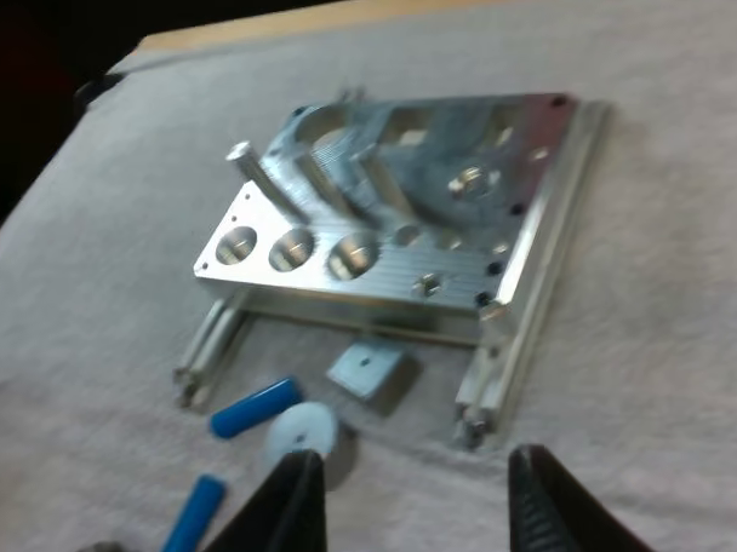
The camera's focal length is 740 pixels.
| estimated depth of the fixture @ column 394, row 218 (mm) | 491 |
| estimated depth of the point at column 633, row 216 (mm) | 484 |
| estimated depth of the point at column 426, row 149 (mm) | 520 |
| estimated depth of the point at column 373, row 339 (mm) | 472 |
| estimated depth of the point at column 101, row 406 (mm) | 584 |
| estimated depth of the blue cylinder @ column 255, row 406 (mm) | 499 |
